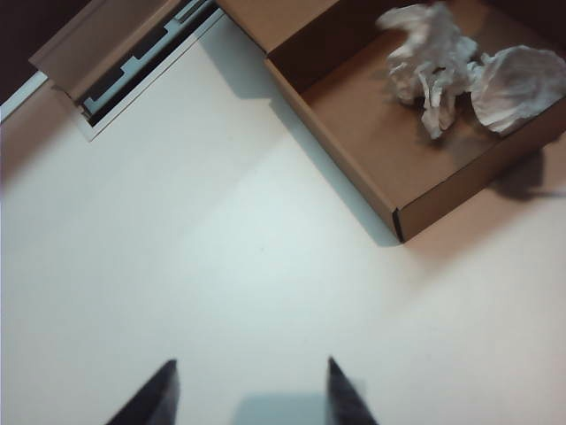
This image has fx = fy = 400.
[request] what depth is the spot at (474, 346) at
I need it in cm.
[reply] The camera is 26.8 cm from the spot at (474, 346).
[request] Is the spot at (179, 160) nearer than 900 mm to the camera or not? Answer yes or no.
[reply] Yes
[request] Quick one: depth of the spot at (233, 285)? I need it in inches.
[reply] I'd say 13.4 in.
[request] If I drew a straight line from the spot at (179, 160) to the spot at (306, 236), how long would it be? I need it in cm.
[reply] I'd say 16.6 cm.
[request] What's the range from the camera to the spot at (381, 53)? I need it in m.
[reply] That's 0.381 m.
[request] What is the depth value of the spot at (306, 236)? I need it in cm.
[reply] Roughly 33.6 cm.
